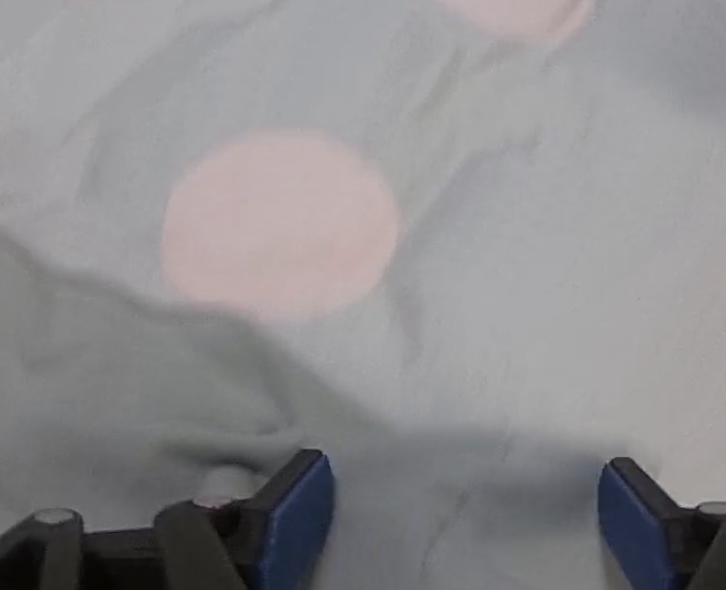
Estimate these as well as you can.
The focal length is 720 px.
<question>I'd like the distance from the camera to point 515,470. I need it in cm.</question>
<answer>It's roughly 18.8 cm from the lens.</answer>
<question>I'd like the distance from the camera to point 493,148. I need it in cm.</question>
<answer>It's roughly 24.0 cm from the lens.</answer>
<question>I'd like the distance from the camera to point 114,433. I need it in cm.</question>
<answer>It's roughly 19.1 cm from the lens.</answer>
<question>I'd like the distance from the camera to point 474,254. I need it in cm.</question>
<answer>It's roughly 22.0 cm from the lens.</answer>
<question>I'd like the distance from the camera to point 550,18. I need it in cm.</question>
<answer>It's roughly 27.2 cm from the lens.</answer>
<question>I'd like the distance from the camera to point 190,384. I need it in cm.</question>
<answer>It's roughly 19.9 cm from the lens.</answer>
<question>distance camera point 722,78
I need it in cm.</question>
<answer>I'd estimate 25.6 cm.</answer>
